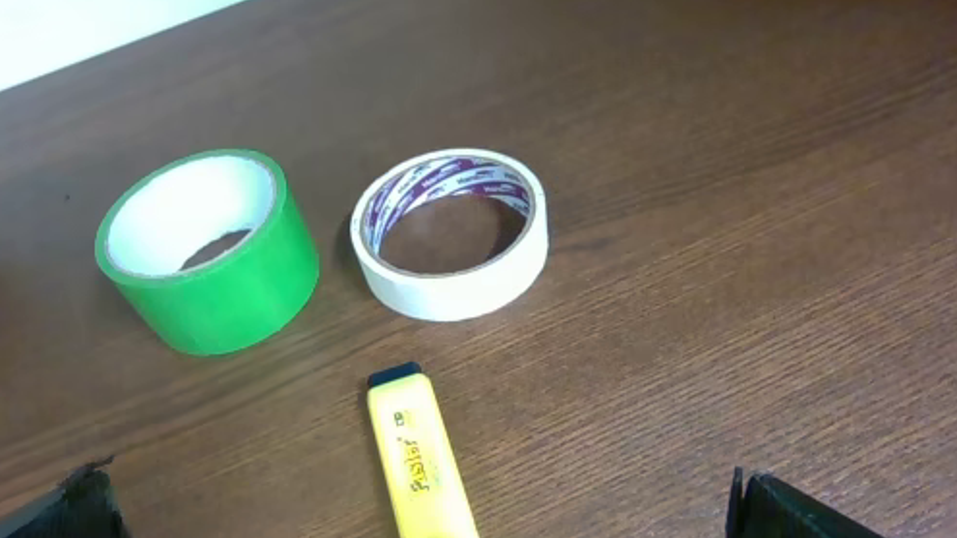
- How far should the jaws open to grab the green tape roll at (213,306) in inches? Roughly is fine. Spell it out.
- Three inches
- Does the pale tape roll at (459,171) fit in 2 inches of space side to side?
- No
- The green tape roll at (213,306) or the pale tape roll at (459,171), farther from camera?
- The pale tape roll
